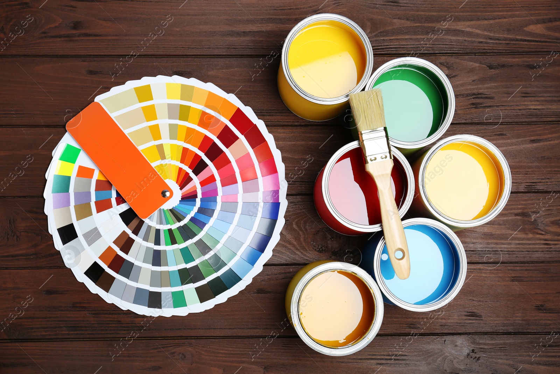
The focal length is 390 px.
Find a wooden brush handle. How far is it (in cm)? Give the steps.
Location: (390, 217)
Opposite edges: (378, 161), (404, 278)
Size in pixels = sqrt((404 - 378)**2 + (278 - 161)**2) = 120 px
Actual size ~ 11.6 cm
Distance from the camera = focal length * actual size / size in pixels = 390 * 11.6 / 120 = 37.7 cm
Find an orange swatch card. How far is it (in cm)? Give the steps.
Location: (119, 160)
Opposite edges: (79, 113), (159, 207)
Size in pixels = sqrt((159 - 79)**2 + (207 - 113)**2) = 123 px
Actual size ~ 14.2 cm
Distance from the camera = focal length * actual size / size in pixels = 390 * 14.2 / 123 = 45.0 cm
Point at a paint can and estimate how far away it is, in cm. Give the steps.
Location: (412, 102)
Opposite edges: (403, 57), (421, 147)
Size in pixels = sqrt((421 - 403)**2 + (147 - 57)**2) = 92 px
Actual size ~ 10.1 cm
Distance from the camera = focal length * actual size / size in pixels = 390 * 10.1 / 92 = 42.8 cm
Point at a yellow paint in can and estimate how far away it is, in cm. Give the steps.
Location: (323, 66)
Opposite edges: (300, 115), (346, 18)
Size in pixels = sqrt((346 - 300)**2 + (115 - 18)**2) = 107 px
Actual size ~ 11.8 cm
Distance from the camera = focal length * actual size / size in pixels = 390 * 11.8 / 107 = 43.0 cm
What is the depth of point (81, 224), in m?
0.454
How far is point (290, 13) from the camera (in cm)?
47.4
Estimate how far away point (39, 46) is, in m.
0.468
